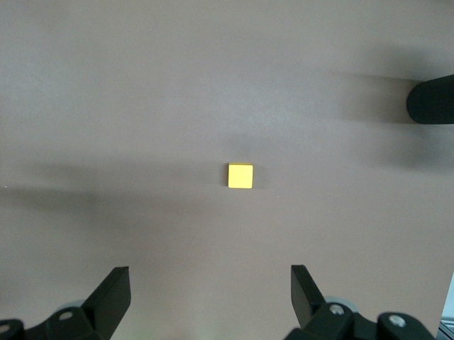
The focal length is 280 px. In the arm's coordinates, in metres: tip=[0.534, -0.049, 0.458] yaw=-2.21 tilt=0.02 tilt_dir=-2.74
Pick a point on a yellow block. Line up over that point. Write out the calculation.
Yellow block: at (240, 171)
Spot straight below the gripper: (218, 171)
Offset right in the image ≈ 0.046 m
Offset up in the image ≈ 0.005 m
Image right, in the arm's axes = (cos(yaw), sin(yaw)) = (cos(-2.21), sin(-2.21)) = (-0.597, -0.803)
Image up, in the arm's axes = (-sin(yaw), cos(yaw)) = (0.803, -0.597)
Move = offset right × image right + offset up × image up = 0.046 × (-0.597, -0.803) + 0.005 × (0.803, -0.597) = (-0.023, -0.040) m
Target = tip + move = (0.534, -0.049) + (-0.023, -0.040) = (0.511, -0.089) m
Length of the move = √((-0.023)² + (-0.040)²) = 0.046 m
Lined up already (within 0.02 m)? 0.046 ≥ 0.02, so no
